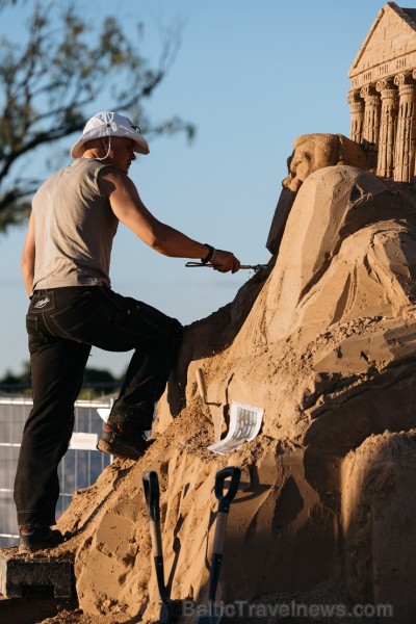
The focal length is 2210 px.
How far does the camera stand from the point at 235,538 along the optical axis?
8227 millimetres

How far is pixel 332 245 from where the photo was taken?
975cm

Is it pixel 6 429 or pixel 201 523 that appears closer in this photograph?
pixel 201 523

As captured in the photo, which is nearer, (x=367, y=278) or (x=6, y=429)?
(x=367, y=278)

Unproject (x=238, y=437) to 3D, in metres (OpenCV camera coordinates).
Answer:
(0.13, 0.51, 9.02)

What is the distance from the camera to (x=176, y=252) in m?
9.87

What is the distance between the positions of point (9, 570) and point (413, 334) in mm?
2306

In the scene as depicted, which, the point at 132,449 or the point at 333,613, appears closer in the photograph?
the point at 333,613

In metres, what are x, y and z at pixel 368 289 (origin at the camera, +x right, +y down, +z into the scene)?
(0.68, -0.09, 9.30)

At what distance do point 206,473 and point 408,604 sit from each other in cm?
115

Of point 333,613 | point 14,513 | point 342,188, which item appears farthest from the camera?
point 14,513

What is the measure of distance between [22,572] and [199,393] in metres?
1.25

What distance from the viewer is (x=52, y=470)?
10269mm

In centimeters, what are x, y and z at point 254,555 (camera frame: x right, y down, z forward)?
(17, 90, 819)

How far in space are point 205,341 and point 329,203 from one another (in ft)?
4.41

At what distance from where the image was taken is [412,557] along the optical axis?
808 centimetres

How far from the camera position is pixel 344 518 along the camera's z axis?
8277 mm

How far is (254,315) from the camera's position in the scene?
33.9 ft

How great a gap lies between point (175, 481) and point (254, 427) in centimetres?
69

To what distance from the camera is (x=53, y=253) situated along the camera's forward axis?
10033 millimetres

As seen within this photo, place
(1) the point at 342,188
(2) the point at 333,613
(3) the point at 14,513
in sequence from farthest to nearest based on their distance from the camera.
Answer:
(3) the point at 14,513, (1) the point at 342,188, (2) the point at 333,613

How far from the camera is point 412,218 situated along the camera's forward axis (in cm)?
1019

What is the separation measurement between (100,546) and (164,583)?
1379 mm
